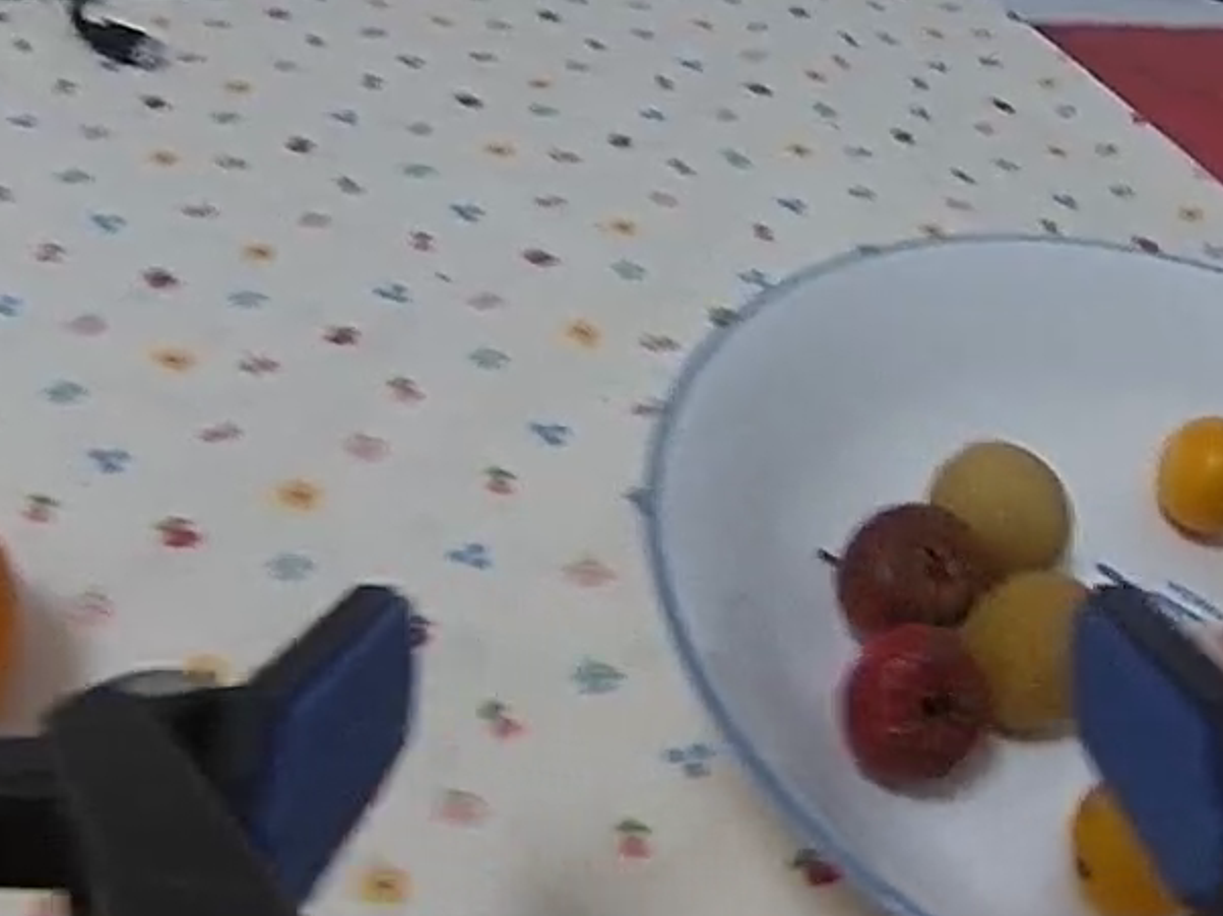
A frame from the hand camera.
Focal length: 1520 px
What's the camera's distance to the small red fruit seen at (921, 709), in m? 0.230 metres
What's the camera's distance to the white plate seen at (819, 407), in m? 0.287 metres
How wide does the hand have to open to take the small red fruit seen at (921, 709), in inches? 1.0 inches
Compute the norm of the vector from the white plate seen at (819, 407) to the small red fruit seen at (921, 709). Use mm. 73 millimetres
